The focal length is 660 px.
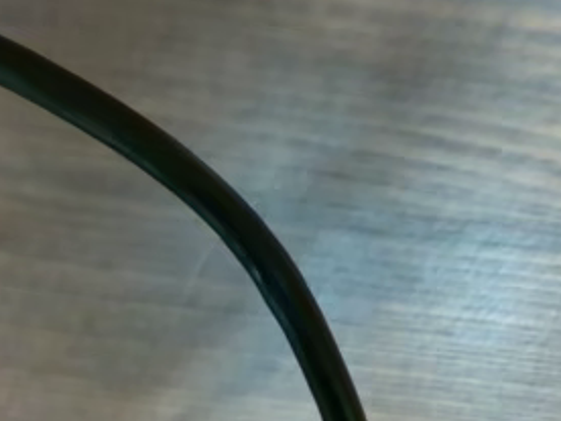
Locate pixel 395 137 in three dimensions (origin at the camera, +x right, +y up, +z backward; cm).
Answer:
(2.2, 1.4, -12.3)

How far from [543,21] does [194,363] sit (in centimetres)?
11.0

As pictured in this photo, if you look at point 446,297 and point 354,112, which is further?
point 446,297

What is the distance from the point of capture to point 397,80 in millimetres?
117

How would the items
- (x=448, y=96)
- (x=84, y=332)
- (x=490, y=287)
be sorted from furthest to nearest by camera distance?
(x=84, y=332) → (x=490, y=287) → (x=448, y=96)

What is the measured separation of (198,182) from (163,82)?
0.053m

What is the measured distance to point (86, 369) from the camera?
0.170 m

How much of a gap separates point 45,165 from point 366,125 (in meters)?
0.063

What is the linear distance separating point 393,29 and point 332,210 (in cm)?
3.8

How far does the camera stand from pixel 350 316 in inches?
5.88

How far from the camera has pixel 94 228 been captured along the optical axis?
0.144 metres

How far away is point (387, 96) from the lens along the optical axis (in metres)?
0.119

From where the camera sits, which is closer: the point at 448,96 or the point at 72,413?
the point at 448,96

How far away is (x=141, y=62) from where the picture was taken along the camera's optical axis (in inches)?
4.82

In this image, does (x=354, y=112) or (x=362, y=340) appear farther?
(x=362, y=340)

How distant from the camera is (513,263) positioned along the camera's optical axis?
0.445ft

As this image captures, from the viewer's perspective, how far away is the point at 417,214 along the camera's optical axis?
132 mm

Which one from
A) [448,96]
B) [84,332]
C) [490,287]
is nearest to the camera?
[448,96]

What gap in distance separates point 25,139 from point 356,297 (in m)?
0.074

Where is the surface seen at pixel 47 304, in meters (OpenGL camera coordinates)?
(-0.052, -0.022, -0.158)

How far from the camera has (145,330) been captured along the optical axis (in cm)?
16.0

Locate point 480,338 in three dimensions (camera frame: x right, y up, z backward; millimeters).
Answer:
(47, -30, -149)

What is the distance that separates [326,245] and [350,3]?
5.0cm
